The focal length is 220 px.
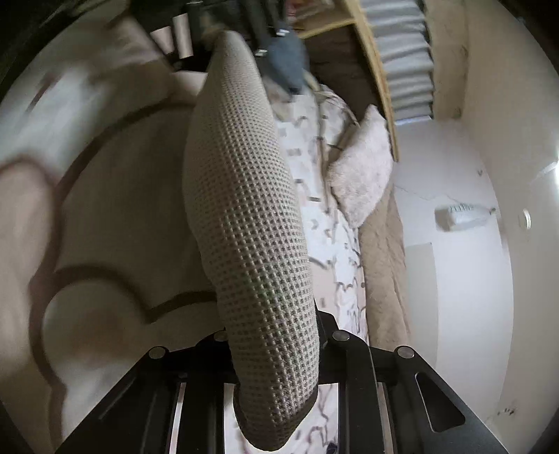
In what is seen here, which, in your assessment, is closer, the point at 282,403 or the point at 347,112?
the point at 282,403

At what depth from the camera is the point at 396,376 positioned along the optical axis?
0.182 feet

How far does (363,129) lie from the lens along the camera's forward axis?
68.5 centimetres

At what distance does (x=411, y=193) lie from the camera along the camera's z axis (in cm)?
118.7

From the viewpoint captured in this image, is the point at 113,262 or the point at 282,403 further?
the point at 113,262

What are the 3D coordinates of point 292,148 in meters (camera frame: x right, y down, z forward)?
(0.023, -0.197, 0.436)

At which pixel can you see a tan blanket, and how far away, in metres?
(383, 278), 0.933 metres

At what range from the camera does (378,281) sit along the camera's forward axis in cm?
93.1

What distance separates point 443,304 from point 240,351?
1394 mm

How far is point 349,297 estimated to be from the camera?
64.2 cm

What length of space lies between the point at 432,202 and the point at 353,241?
2.469 feet

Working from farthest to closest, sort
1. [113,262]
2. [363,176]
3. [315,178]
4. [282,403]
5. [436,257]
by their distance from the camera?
[436,257] → [363,176] → [315,178] → [113,262] → [282,403]

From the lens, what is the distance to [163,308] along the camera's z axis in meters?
0.128

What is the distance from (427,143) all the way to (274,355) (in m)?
1.654

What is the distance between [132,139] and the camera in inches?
4.66

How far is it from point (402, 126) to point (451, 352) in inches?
62.29

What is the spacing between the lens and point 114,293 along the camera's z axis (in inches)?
3.86

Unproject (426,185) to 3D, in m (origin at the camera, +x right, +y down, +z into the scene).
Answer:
(0.935, -0.349, 1.140)
